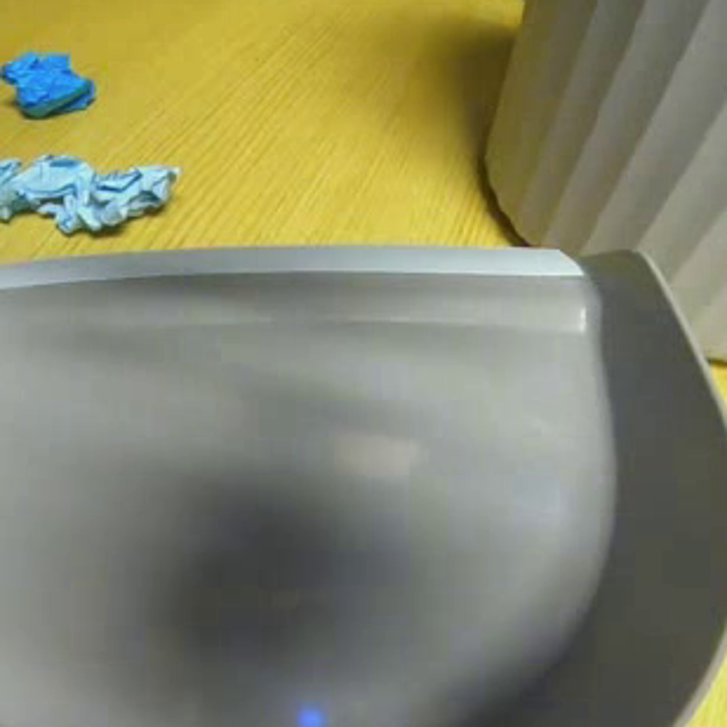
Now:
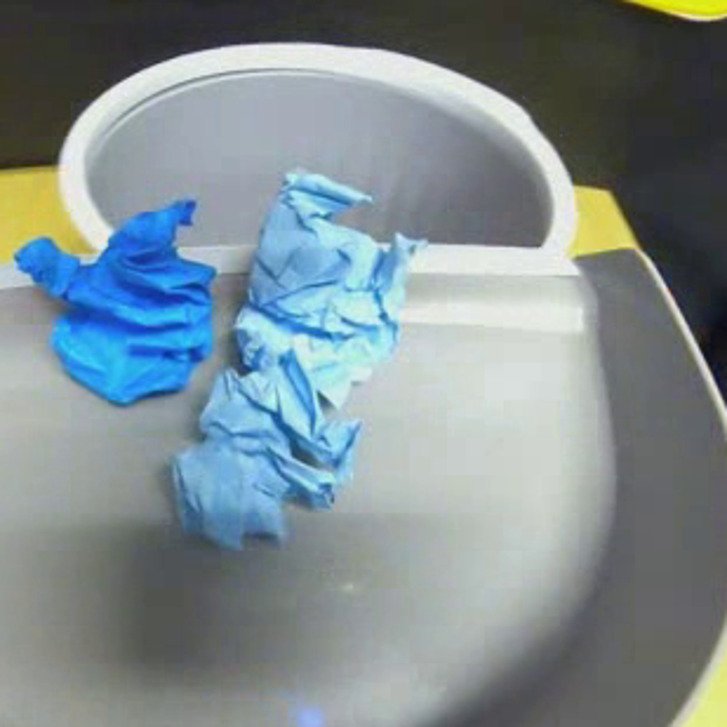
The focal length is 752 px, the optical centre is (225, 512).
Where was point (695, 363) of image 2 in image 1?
moved
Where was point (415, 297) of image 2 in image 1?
moved
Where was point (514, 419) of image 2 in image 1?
moved
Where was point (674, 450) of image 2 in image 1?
moved
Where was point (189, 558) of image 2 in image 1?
moved
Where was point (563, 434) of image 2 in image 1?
moved
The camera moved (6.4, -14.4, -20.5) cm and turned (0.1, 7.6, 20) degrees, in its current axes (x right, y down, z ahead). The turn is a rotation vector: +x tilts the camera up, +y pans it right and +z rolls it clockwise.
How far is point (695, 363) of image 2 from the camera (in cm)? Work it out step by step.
Match in image 1: it moved, so can't triangulate
Depth by eye ≈ 13.8 cm
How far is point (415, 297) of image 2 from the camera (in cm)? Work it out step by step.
Match in image 1: it moved, so can't triangulate
Depth by eye ≈ 16.5 cm
